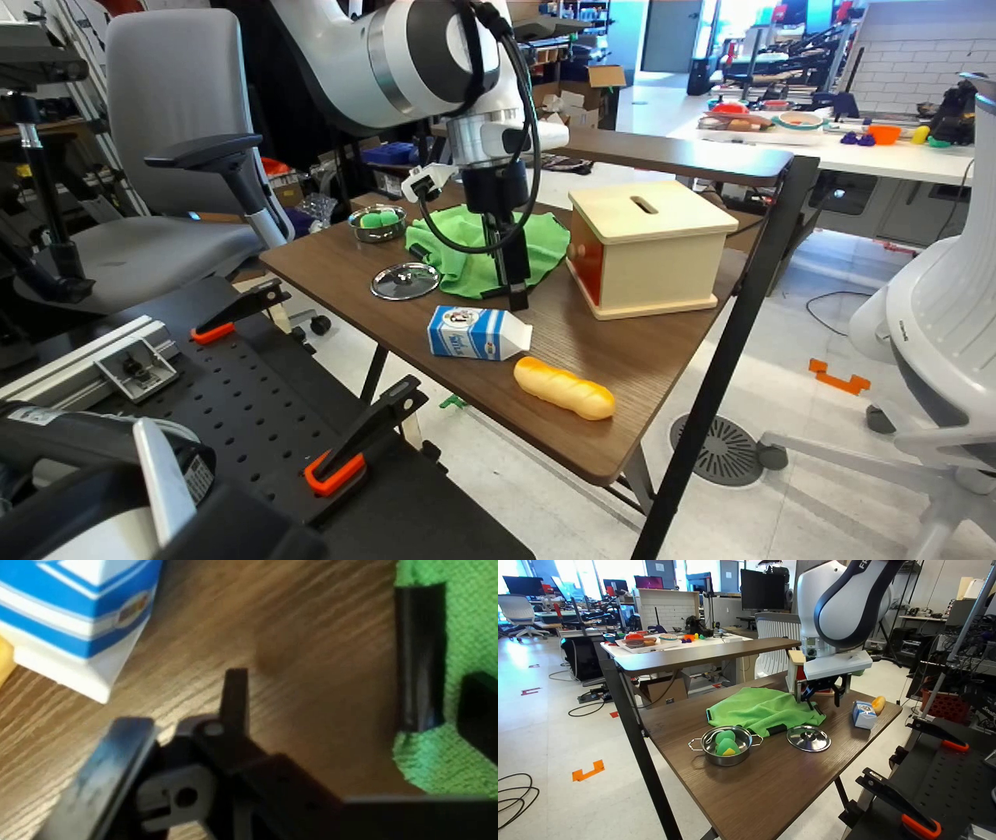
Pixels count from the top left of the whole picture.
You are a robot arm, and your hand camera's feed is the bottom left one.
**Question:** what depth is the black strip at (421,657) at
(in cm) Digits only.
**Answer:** 14.6

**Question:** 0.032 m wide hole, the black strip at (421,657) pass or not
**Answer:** yep

